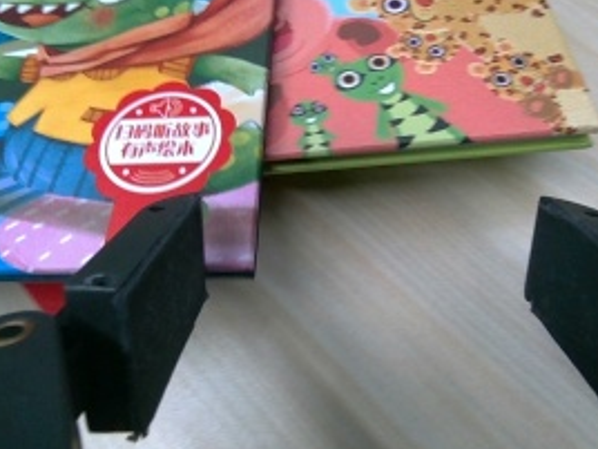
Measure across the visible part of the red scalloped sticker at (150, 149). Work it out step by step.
Real span ≈ 3.5 cm
Endpoints: (96, 177), (226, 112)
Span in the image = √((226 − 96)² + (177 − 112)²) = 145 px
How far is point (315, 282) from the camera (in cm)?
14.0
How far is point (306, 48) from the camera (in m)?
0.145
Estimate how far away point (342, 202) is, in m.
0.153
